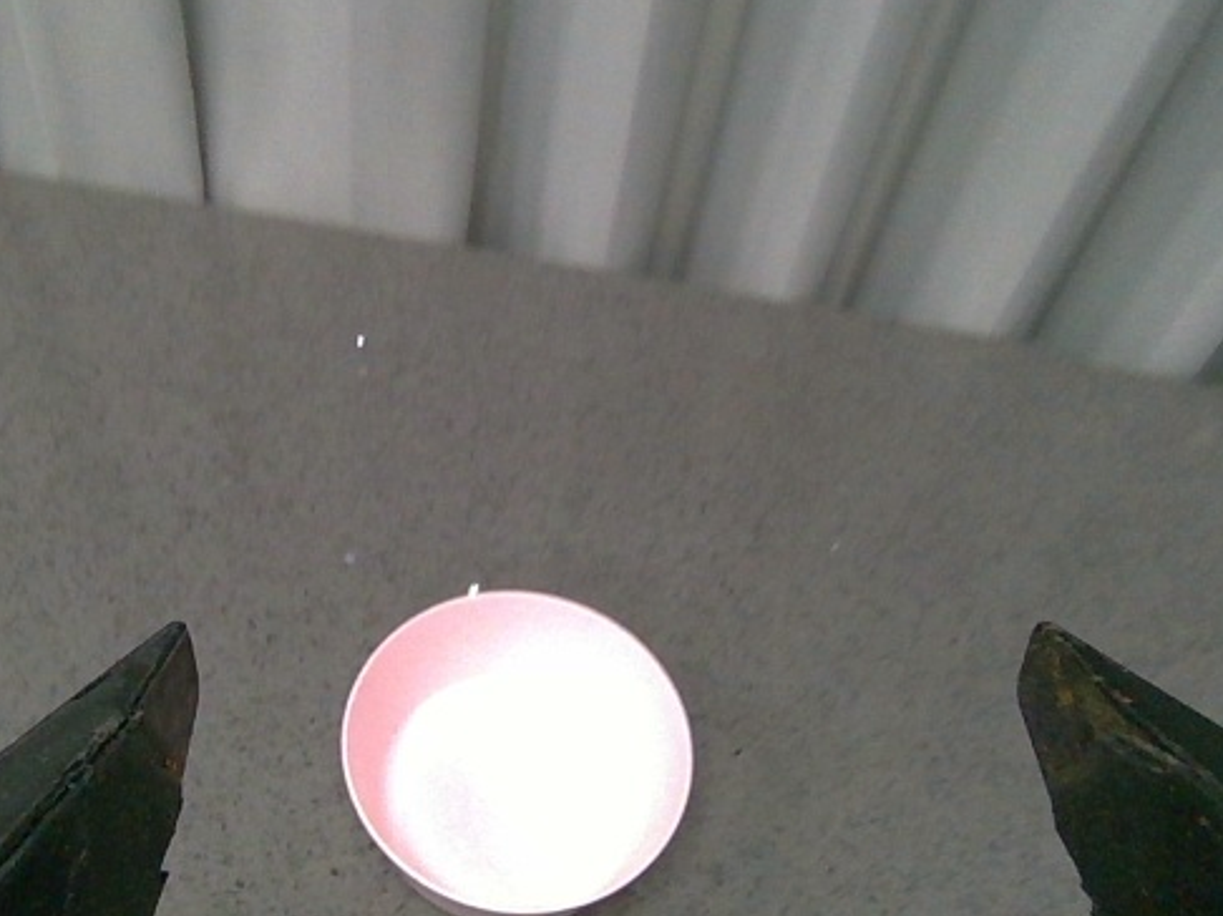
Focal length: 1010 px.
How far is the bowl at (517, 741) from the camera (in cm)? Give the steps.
True size ≈ 12.1 cm
Edges: (368, 827), (667, 677)
Apparent size = √((667 − 368)² + (827 − 677)²) = 335 px
Depth = focal length × true size ÷ apparent size = 1010 × 12.1 ÷ 335 = 36.5 cm
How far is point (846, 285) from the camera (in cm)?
68.2
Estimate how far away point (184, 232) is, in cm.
64.0
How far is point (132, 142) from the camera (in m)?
0.637
